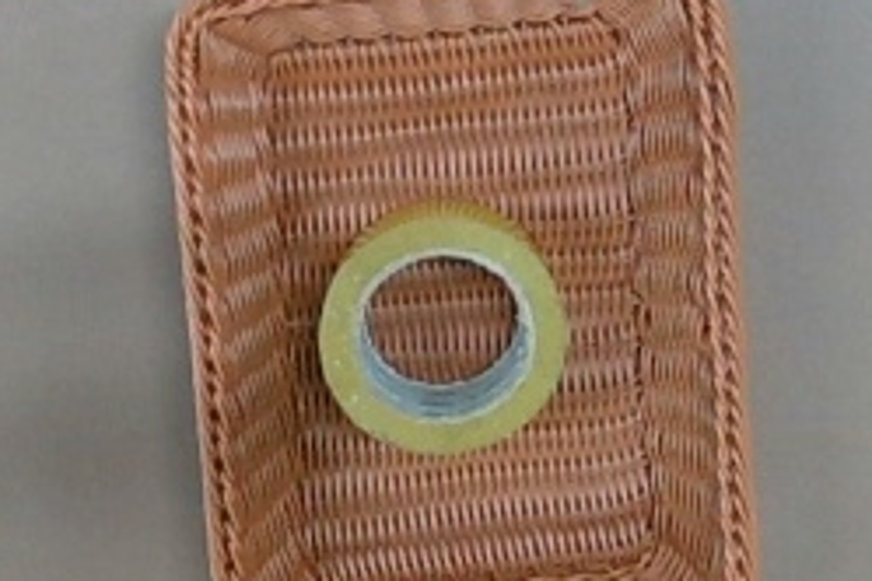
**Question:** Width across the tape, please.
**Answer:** 11.1 centimeters wide.

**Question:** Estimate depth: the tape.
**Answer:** Estimated at 61.9 centimeters.

